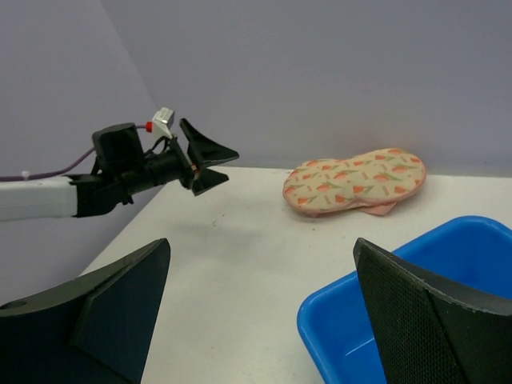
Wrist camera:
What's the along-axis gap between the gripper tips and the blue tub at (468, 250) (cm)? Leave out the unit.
15.0
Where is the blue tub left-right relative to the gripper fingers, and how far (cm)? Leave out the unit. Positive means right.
30.2
